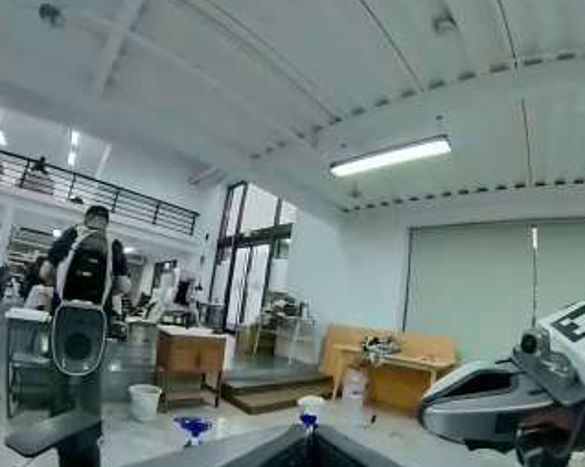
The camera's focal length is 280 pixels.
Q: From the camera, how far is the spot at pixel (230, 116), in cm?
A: Maybe 278.4 centimeters.
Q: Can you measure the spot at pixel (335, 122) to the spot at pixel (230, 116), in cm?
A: Looks like 104.0 centimeters.
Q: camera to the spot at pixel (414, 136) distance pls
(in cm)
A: I'd estimate 259.1 centimeters.
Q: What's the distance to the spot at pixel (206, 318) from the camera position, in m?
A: It's roughly 6.643 meters from the lens.
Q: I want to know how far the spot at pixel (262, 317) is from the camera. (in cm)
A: 470.6 centimeters or so.
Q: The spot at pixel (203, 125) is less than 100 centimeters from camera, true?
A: Nope.
